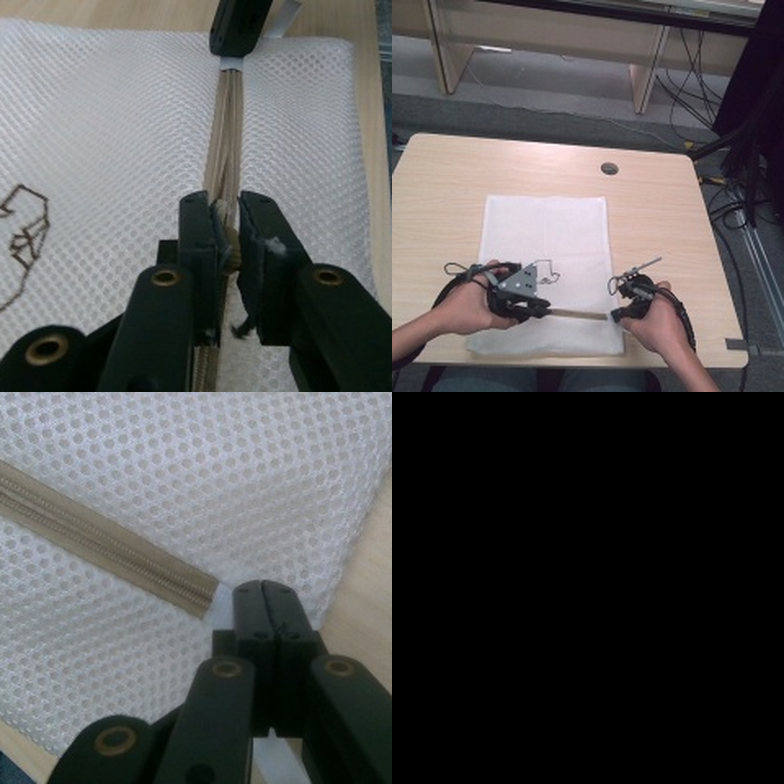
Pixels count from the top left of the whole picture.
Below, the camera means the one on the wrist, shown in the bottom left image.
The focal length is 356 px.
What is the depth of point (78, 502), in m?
0.116
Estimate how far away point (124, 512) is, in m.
0.101
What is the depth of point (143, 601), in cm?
11.1
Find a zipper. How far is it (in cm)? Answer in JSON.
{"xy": [201, 593], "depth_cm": 10.0}
